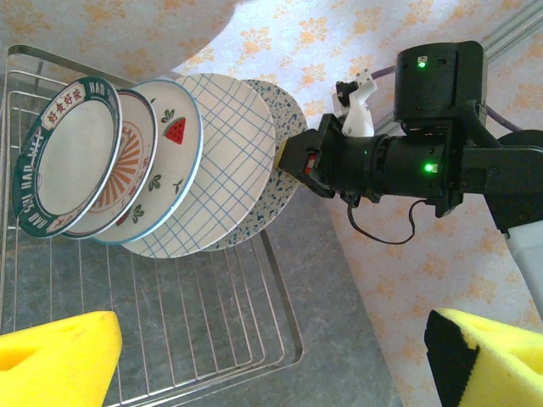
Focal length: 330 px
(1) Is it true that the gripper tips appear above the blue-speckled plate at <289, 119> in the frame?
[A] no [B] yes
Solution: [A]
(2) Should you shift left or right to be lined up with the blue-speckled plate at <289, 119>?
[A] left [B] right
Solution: [B]
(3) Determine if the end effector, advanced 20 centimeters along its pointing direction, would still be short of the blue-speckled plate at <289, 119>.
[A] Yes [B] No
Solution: [A]
